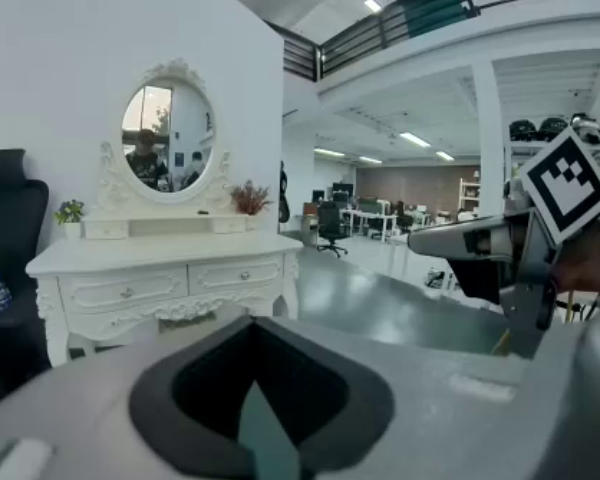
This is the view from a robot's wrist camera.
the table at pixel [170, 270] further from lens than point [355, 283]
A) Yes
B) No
B)
